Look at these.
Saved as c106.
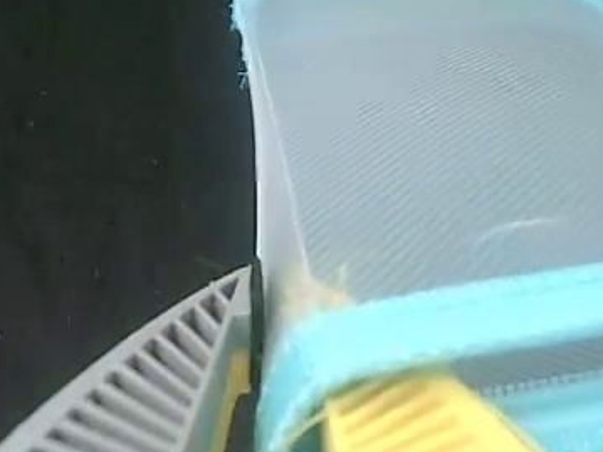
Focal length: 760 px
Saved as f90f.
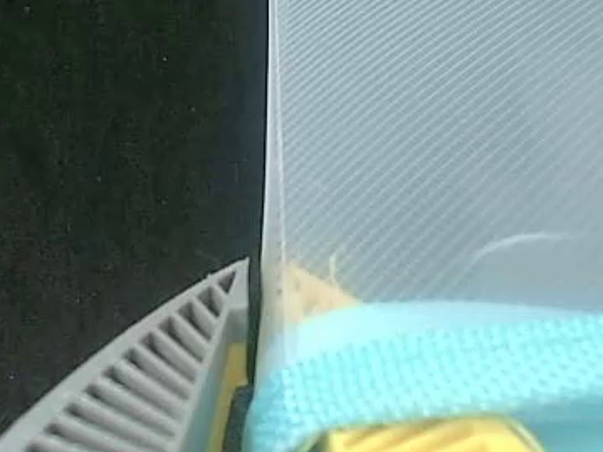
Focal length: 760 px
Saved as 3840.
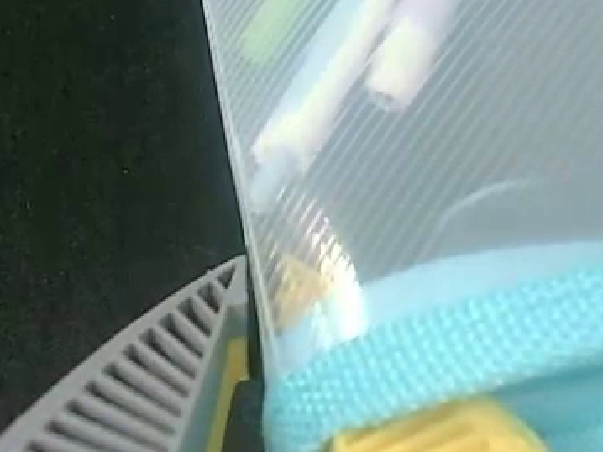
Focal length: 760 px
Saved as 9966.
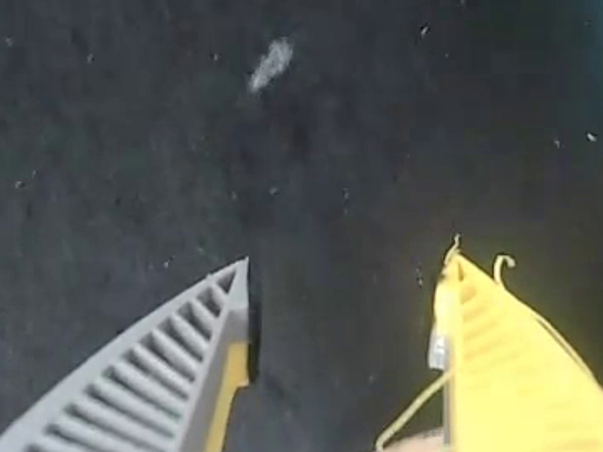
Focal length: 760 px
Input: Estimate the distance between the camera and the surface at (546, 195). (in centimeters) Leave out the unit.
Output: 22.4
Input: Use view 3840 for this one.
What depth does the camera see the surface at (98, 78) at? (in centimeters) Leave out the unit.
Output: 23.8
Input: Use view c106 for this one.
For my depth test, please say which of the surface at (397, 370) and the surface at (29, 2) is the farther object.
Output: surface at (29, 2)
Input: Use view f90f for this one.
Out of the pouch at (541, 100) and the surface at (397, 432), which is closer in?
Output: surface at (397, 432)
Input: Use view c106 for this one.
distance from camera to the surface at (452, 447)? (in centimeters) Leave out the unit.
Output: 9.0
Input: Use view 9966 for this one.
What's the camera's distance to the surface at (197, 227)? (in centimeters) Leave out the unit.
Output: 23.6
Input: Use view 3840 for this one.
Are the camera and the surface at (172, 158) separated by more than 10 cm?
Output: Yes.
